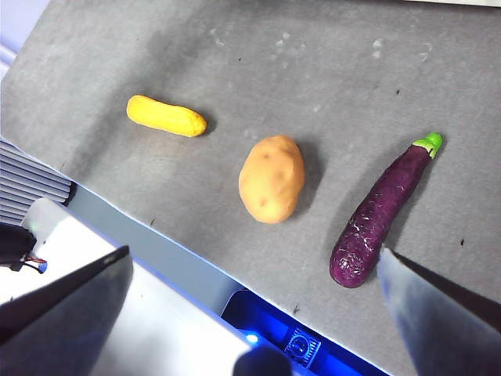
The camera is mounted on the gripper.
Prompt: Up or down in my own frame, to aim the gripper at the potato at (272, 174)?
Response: down

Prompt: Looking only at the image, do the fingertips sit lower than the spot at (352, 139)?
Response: yes

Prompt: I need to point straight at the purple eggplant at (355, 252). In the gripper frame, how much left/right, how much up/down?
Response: 8.7 centimetres right, 9.3 centimetres down

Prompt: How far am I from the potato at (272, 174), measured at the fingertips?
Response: about 21.3 centimetres

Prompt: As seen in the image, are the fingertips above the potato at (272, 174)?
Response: no

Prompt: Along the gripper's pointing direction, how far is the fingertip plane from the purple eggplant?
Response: about 15.1 centimetres

